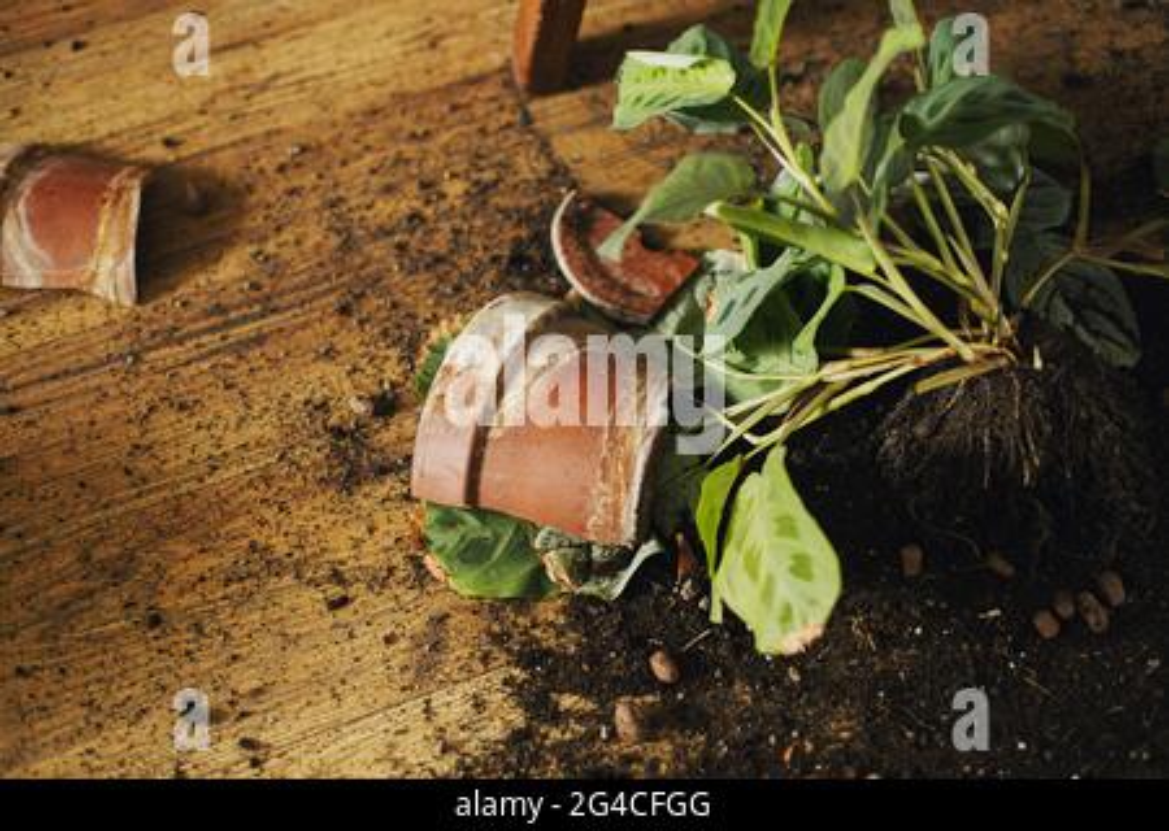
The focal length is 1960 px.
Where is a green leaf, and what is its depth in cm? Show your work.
Position in the image: (778, 562)
Endpoints: (770, 453), (791, 653)
Span in the image = √((791 - 770)² + (653 - 453)²) = 201 px
Actual span ≈ 8.9 cm
Depth = focal length × actual span / span in the image = 1960 × 8.9 / 201 = 86.8 cm
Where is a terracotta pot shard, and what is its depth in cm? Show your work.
Position in the image: (541, 447)
Endpoints: (437, 372), (648, 479)
Span in the image = √((648 - 437)² + (479 - 372)²) = 237 px
Actual span ≈ 11.7 cm
Depth = focal length × actual span / span in the image = 1960 × 11.7 / 237 = 96.8 cm
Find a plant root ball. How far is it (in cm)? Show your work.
Position in the image: (1030, 458)
Endpoints: (876, 437), (1154, 473)
Span in the image = √((1154 - 876)² + (473 - 437)²) = 280 px
Actual span ≈ 14.0 cm
Depth = focal length × actual span / span in the image = 1960 × 14.0 / 280 = 98.0 cm
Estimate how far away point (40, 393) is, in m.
1.10
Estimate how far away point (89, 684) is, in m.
1.02
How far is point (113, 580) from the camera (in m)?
1.04
